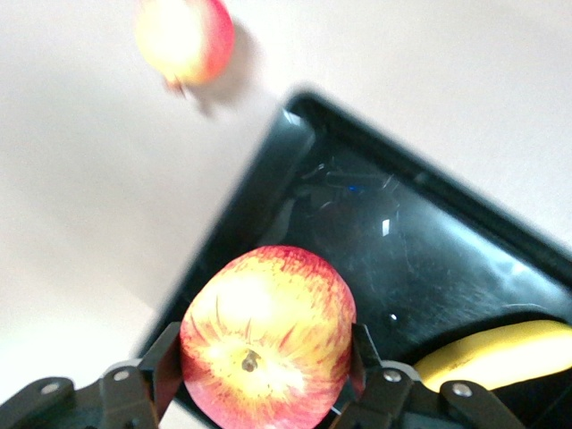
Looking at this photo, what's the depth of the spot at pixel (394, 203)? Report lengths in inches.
~11.7 in
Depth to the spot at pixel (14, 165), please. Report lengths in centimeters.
~37.7 cm
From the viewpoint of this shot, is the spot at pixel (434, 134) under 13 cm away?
Nope
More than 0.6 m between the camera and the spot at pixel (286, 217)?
Nope
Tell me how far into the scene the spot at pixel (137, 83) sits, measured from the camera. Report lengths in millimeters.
~335 mm
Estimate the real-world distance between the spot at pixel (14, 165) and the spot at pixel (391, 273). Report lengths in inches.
~16.2 in
